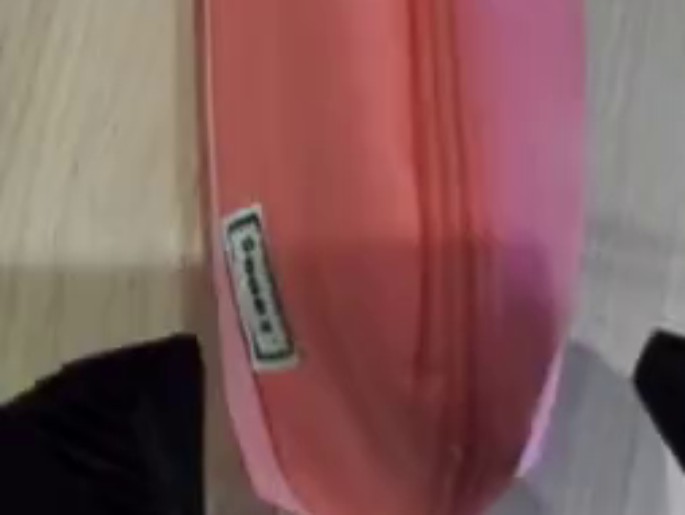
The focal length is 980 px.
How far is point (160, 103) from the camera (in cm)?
26.8
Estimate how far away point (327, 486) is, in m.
0.220
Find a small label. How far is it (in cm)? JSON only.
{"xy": [246, 238], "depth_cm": 21.9}
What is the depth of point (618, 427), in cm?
26.7
